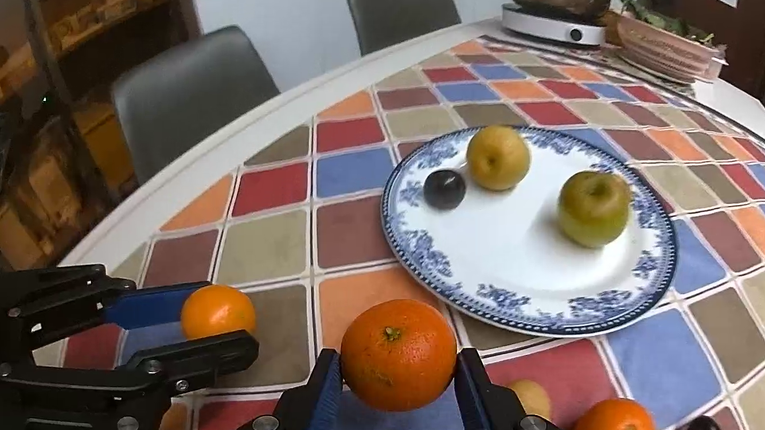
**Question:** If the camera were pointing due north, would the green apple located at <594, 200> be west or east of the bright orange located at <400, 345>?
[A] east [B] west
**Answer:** [A]

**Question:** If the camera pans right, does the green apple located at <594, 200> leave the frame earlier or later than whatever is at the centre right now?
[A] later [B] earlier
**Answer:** [A]

